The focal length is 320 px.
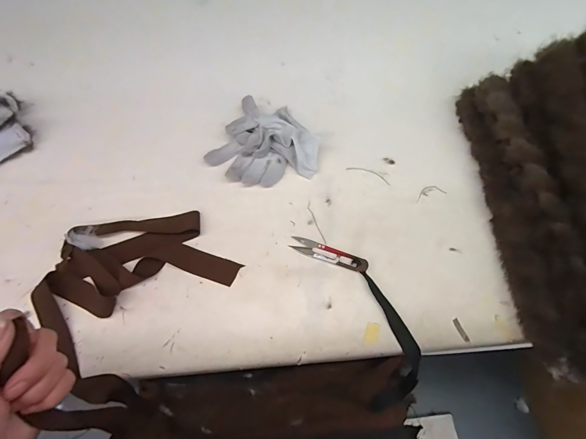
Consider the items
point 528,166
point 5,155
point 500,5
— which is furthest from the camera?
point 500,5

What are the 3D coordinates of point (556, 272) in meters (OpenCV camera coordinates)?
(0.294, 0.059, 0.360)

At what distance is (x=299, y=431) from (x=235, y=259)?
0.742ft

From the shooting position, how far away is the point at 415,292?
1.288 ft

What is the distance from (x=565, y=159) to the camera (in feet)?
1.251

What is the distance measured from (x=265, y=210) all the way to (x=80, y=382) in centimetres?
28.0

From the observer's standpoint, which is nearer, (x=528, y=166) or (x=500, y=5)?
(x=528, y=166)

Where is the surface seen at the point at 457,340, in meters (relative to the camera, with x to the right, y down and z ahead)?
(0.188, 0.138, 0.369)

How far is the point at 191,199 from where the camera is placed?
45.1 centimetres

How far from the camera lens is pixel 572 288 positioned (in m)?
0.347

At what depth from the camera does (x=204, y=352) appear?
357 millimetres

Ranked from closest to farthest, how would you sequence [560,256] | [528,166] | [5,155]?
[560,256] < [528,166] < [5,155]

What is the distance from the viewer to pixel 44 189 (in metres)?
0.461

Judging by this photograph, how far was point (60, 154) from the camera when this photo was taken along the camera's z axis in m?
0.482

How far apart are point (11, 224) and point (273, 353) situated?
395 mm

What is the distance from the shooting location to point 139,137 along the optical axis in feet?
1.599

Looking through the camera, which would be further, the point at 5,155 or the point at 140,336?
the point at 5,155

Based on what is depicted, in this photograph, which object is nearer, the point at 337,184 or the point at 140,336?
the point at 140,336

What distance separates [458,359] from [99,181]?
1156 mm

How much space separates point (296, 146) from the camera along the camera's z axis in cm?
44.9

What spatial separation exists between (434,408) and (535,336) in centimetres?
88.1

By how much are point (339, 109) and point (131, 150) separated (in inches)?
13.17

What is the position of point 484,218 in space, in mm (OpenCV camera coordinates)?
(262, -1, 441)
